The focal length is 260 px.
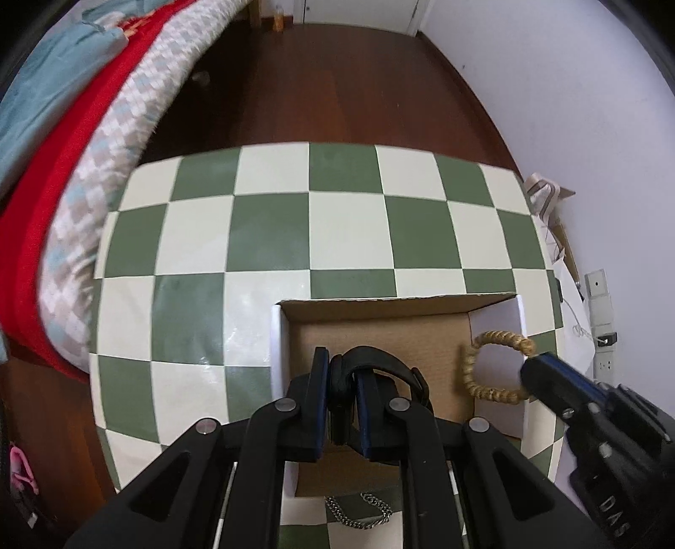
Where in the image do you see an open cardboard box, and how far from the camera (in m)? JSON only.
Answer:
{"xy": [380, 330], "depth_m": 0.212}

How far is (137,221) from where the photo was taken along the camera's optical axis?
206 mm

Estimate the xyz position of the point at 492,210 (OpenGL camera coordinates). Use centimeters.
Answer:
(18.8, 9.3, -26.8)

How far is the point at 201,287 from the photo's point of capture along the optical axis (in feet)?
0.66

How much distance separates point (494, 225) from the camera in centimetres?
26.3

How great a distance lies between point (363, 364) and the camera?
10.5cm

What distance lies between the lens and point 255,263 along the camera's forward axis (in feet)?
0.70

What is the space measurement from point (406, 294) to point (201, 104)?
3.831ft

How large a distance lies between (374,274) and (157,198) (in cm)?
24.1

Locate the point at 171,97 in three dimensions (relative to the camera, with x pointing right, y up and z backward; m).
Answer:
(-0.328, 0.370, -0.321)

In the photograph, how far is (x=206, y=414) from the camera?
177 millimetres

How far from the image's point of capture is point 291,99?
0.84 m

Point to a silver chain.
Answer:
[363,513]

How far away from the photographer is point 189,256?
8.14 inches

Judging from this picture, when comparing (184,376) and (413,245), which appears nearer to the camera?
(184,376)

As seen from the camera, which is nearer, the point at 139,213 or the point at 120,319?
the point at 120,319

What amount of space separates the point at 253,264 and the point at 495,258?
25.1 cm

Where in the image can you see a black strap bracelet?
(380,363)

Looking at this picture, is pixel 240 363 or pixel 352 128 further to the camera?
pixel 352 128

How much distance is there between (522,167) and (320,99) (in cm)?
88.6
